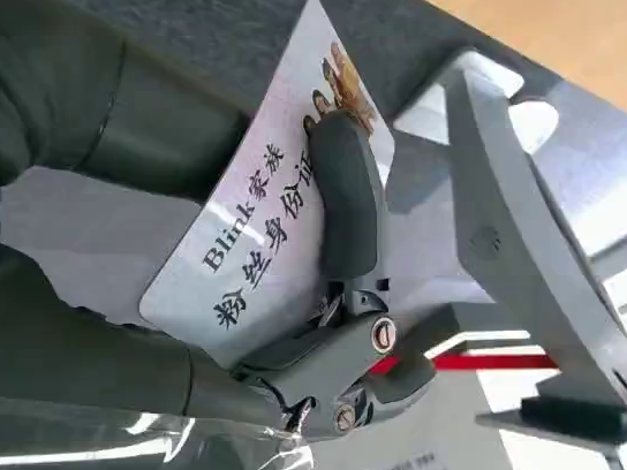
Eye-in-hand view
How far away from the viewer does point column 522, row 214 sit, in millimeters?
Roughly 1203 millimeters.
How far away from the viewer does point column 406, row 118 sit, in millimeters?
Roughly 1517 millimeters.
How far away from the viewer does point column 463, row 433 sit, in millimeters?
Roughly 2769 millimeters.
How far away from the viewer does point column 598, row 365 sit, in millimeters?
Roughly 962 millimeters.
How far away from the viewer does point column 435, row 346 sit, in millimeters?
Roughly 3093 millimeters.
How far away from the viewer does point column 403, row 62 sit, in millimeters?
Roughly 1378 millimeters.
